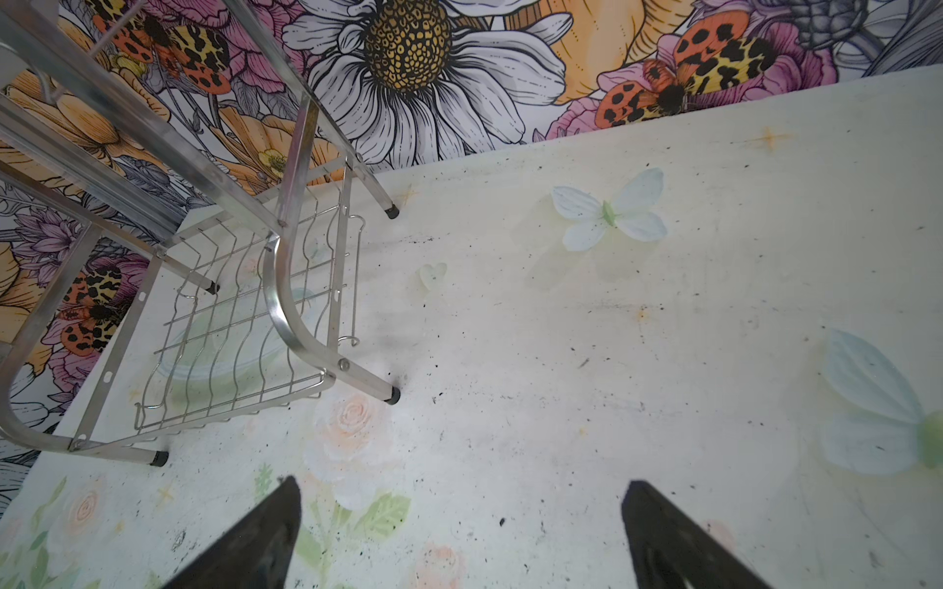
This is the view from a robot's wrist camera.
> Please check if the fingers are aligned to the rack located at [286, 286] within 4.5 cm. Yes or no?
no
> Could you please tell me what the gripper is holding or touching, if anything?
The gripper doesn't appear to be holding or touching anything.
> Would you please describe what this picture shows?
A metal wire rack stands on a pale, floral-patterned surface in front of a backdrop of colourful flowers, with two dark gripper fingers at the bottom edge.
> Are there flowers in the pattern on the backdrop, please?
Yes, there are.
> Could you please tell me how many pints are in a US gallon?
Eight pints.
